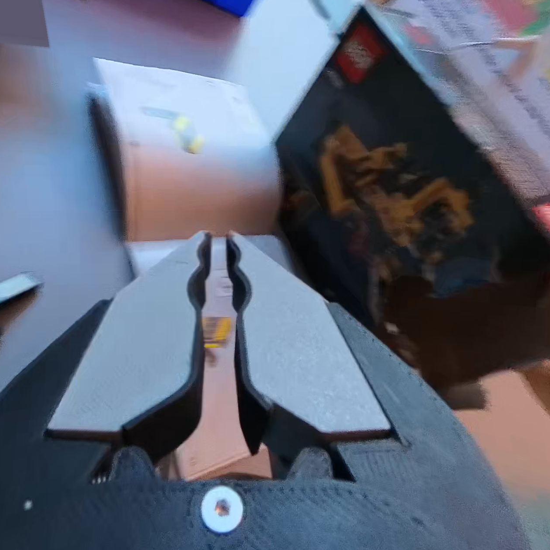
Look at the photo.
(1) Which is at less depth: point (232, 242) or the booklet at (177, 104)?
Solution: point (232, 242)
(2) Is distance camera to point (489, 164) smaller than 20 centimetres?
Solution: Yes
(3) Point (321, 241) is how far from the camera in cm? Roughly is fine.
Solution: 23
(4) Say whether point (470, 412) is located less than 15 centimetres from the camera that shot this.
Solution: No
